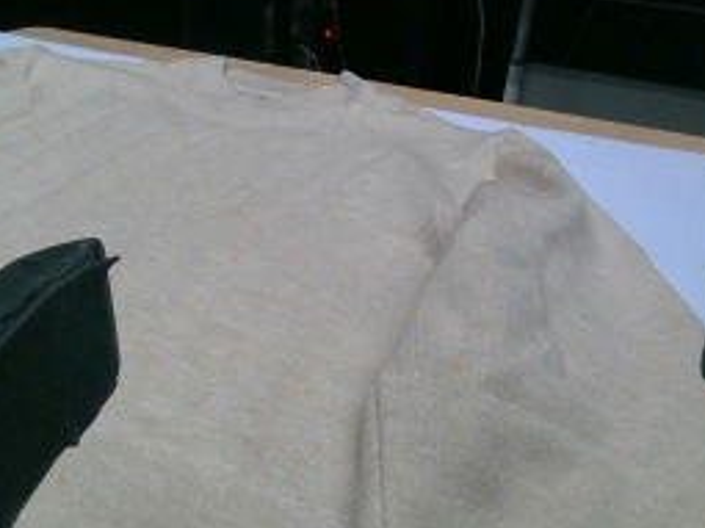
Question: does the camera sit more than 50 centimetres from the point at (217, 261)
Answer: No.

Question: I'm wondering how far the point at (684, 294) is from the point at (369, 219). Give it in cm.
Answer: 14.9 centimetres.

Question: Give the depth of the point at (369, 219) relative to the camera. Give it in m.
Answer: 0.302 metres.

